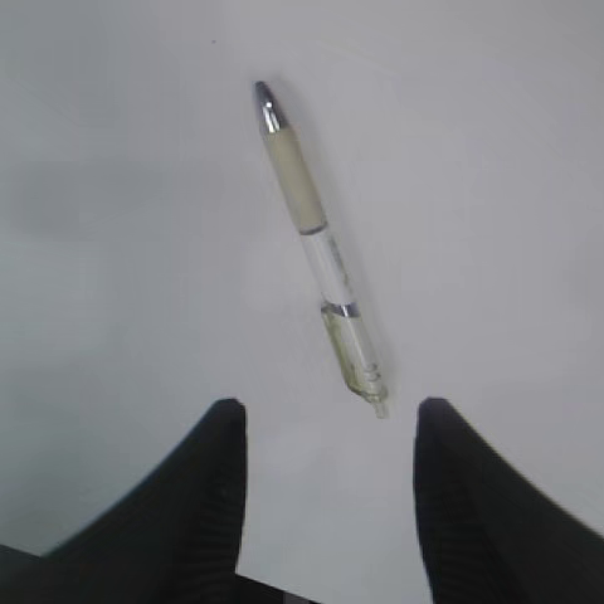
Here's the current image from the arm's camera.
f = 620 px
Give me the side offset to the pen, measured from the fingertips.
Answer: The lateral shift required before the jaws line up with the pen is 4 millimeters left.
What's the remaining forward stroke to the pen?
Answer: The forward offset of the pen from the gripper's fingertips along the tool axis is 121 millimeters.
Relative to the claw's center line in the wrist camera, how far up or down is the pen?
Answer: From the hand camera's perspective, the pen is offset from the gripper centerline by 2 millimeters up.
